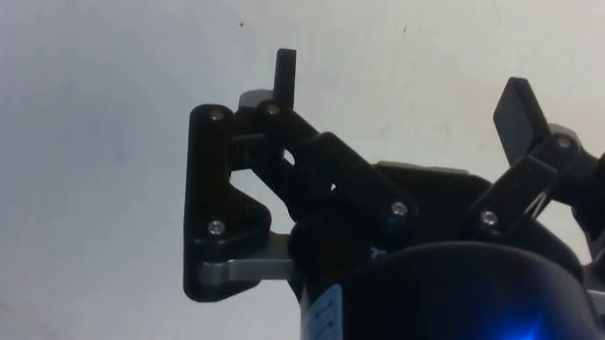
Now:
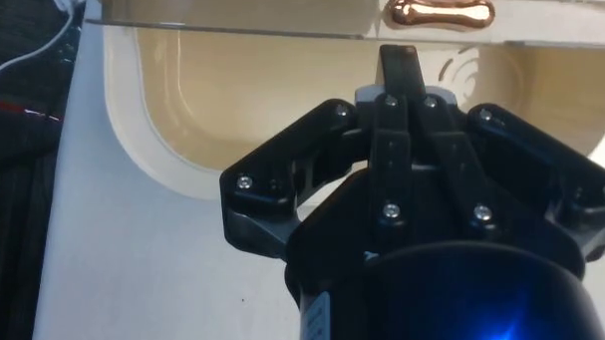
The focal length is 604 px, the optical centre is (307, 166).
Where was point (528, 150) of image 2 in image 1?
moved
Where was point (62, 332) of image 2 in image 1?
[12, 52]
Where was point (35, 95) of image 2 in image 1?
out of view
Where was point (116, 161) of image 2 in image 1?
out of view
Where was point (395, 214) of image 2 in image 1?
moved
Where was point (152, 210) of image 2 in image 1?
out of view
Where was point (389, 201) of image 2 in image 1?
moved
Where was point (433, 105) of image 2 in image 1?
moved
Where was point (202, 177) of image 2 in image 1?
out of view
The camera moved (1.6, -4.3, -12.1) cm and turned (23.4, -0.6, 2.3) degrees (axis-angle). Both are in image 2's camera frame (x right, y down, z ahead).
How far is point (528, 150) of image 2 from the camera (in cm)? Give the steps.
Match in image 1: it moved, so can't triangulate
Depth ≈ 17.2 cm
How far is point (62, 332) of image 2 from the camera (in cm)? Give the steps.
Match in image 1: (12, 52)
Lens distortion: small
Corrected for the turn = (12, 52) rotated by (-23.4, 0.6, -2.3) degrees = (17, 314)
Disparity in x = 17 − 62 = -45 px
Pixels from centre = 17 − 307 = -290 px
Depth = (focal length × move right − pixels from centre × move ahead) ÷ disparity = (604 × 1.6 − (-290) × (-12.1)) ÷ (-45) = (966.4 − 3509) ÷ (-45) = -2542.6 ÷ (-45) = 56.5 cm
